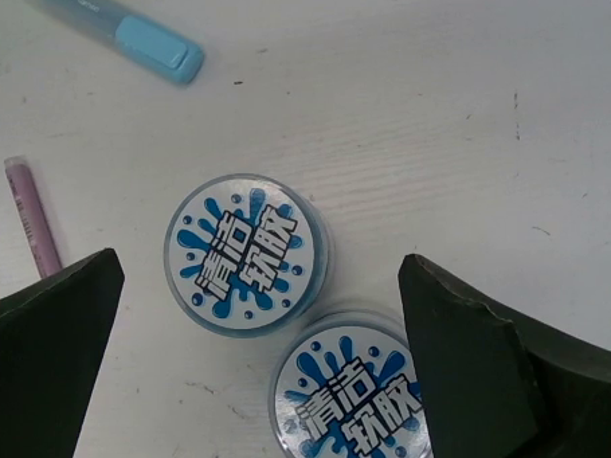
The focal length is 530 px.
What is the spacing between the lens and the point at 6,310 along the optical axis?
0.318 ft

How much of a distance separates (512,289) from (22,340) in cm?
22.2

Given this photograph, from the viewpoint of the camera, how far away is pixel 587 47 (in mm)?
257

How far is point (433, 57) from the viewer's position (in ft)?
0.87

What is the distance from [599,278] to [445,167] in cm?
8.8

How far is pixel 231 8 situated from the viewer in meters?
0.28

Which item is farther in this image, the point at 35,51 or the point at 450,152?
the point at 35,51

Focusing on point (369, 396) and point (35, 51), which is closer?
point (369, 396)

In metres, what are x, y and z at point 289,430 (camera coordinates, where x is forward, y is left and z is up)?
(0.198, 0.006, -0.075)

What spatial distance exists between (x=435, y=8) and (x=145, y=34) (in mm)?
151

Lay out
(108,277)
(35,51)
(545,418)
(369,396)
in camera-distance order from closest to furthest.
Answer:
(545,418) → (108,277) → (369,396) → (35,51)

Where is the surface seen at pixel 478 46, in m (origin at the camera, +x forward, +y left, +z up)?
(0.263, -0.087, 0.092)

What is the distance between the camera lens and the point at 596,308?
252 millimetres

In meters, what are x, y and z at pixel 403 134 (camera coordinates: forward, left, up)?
(0.266, -0.049, 0.047)

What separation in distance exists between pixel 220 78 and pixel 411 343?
190 millimetres

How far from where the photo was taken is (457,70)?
264 millimetres

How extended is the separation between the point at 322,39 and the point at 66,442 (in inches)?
8.83

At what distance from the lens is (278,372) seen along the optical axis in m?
0.20

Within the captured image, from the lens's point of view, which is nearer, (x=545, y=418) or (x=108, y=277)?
(x=545, y=418)

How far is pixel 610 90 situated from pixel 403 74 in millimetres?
98

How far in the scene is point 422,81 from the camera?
26.6cm

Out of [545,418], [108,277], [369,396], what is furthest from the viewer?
[369,396]

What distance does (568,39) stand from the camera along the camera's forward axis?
25.8cm
